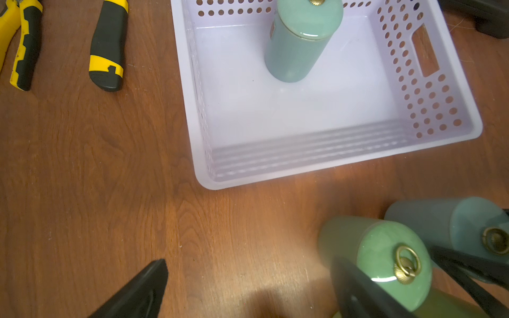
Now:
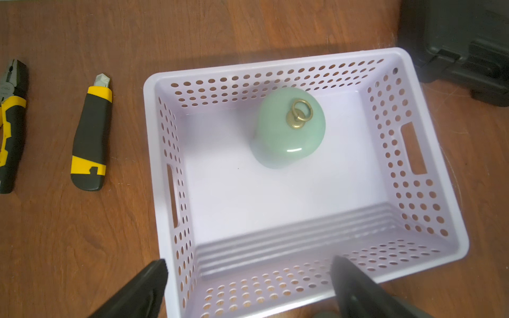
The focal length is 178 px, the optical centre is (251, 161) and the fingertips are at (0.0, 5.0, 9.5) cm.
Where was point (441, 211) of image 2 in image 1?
[453, 102]
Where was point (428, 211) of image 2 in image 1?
[441, 108]
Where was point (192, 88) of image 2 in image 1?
out of view
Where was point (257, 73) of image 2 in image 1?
out of view
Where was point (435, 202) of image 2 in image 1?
[448, 95]
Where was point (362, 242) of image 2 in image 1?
[375, 152]
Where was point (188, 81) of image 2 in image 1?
out of view
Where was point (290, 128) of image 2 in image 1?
[310, 3]
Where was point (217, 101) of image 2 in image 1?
[233, 11]
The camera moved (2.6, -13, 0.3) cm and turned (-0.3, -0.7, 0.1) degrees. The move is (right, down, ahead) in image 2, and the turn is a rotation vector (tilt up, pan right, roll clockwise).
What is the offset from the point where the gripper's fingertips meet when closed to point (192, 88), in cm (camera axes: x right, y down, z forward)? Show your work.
Match in image 1: out of view, so can't triangulate
Depth by eye: about 22.8 cm
Right of the camera: about -7.5 cm
Down from the camera: about -8.8 cm
Offset = (right, down, depth) - fingertips = (-7.5, -8.8, 22.8) - (0.0, 5.0, 9.5) = (-7.5, -13.8, 13.3) cm
Between the fingers? no
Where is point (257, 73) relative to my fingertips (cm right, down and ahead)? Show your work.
Match in image 1: out of view, so can't triangulate
Depth by eye: about 22.5 cm
Right of the camera: about 0.7 cm
Down from the camera: about -10.5 cm
Offset = (right, down, depth) - fingertips = (0.7, -10.5, 22.5) - (0.0, 5.0, 9.5) = (0.7, -15.5, 13.0) cm
Between the fingers? no
